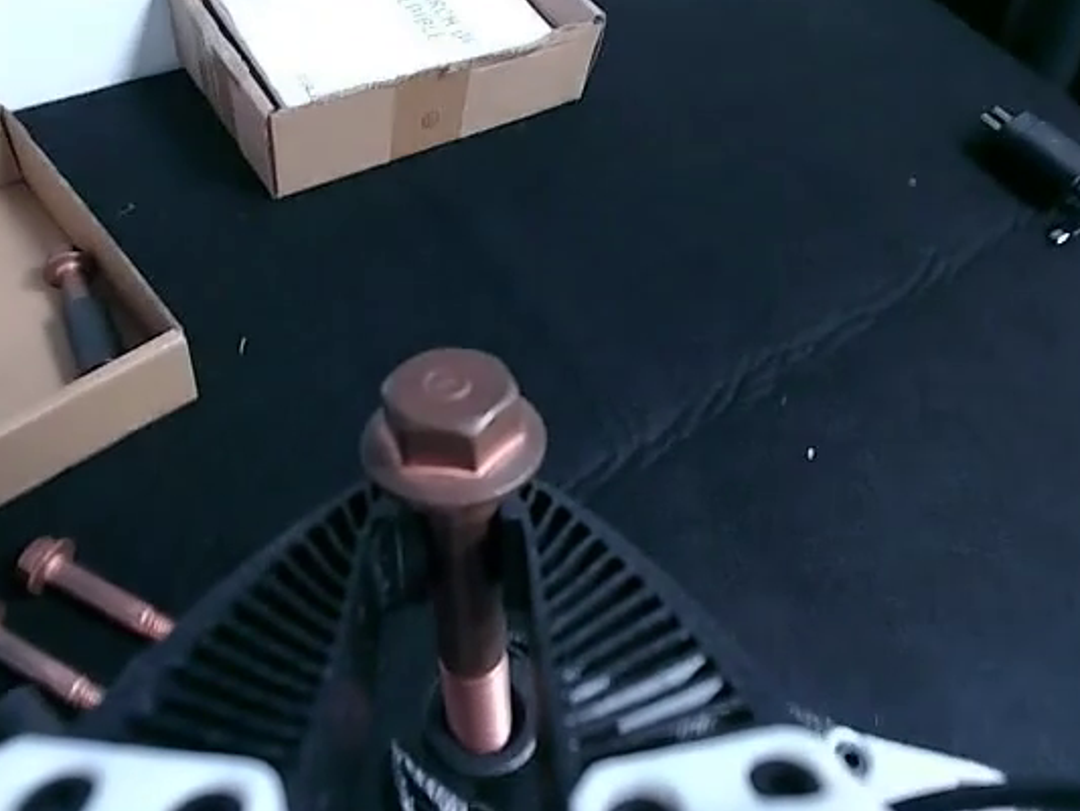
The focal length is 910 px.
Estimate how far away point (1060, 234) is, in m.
0.497
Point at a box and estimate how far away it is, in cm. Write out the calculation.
Location: (304, 146)
Edge pixels: (201, 88), (596, 6)
Span in pixels = sqrt((596 - 201)^2 + (88 - 6)^2) = 403 px
Real span: about 20.2 cm
Depth = focal length * real span / span in pixels = 910 * 20.2 / 403 = 45.6 cm
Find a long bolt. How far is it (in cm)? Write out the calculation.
Location: (47, 562)
Edge pixels: (20, 554), (152, 606)
Span in pixels = sqrt((152 - 20)^2 + (606 - 554)^2) = 142 px
Real span: about 4.7 cm
Depth = focal length * real span / span in pixels = 910 * 4.7 / 142 = 30.1 cm
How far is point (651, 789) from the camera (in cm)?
7.5
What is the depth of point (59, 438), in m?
0.325
